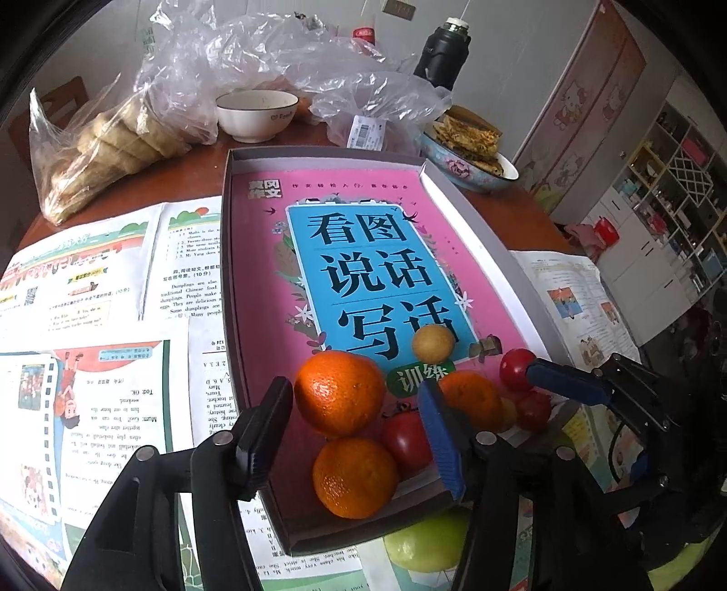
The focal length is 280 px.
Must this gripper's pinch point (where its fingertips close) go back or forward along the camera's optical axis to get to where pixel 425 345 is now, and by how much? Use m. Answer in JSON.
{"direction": "forward", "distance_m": 0.033}

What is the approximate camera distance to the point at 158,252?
18.3 cm

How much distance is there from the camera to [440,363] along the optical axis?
0.590 ft

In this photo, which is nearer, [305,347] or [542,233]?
[305,347]

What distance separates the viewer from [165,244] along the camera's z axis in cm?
18.9

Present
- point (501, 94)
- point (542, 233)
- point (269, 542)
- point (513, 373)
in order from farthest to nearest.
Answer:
point (501, 94), point (542, 233), point (513, 373), point (269, 542)

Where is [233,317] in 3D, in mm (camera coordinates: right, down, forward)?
(-75, 4, 157)

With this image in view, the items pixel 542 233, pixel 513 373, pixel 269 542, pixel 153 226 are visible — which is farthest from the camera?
pixel 542 233

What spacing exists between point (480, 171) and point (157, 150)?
0.408 meters

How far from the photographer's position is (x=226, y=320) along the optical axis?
0.423ft

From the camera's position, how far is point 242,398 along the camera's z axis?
4.69 inches

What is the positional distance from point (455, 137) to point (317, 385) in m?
0.364

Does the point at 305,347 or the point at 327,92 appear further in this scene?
the point at 327,92

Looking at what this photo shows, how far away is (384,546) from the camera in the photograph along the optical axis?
115 mm

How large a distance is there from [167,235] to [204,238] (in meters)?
0.037

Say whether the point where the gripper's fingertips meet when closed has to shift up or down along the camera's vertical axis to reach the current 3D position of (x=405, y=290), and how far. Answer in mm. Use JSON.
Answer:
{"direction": "up", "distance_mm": 50}

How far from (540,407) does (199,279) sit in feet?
0.831

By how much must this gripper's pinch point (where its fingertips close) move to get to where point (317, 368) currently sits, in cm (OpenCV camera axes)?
(-1.8, -1.0, -1.1)

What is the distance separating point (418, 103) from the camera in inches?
9.79

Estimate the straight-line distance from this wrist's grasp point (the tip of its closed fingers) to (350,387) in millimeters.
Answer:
15

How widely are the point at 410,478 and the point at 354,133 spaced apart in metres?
0.330

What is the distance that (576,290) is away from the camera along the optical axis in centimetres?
30.9

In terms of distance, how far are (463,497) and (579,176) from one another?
260.6 centimetres

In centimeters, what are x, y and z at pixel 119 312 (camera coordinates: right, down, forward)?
(-17.2, 0.1, 14.8)

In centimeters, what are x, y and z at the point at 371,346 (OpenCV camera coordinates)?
(0.8, 2.2, 17.5)

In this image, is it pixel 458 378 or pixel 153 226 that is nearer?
pixel 458 378

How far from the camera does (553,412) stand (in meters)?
0.165
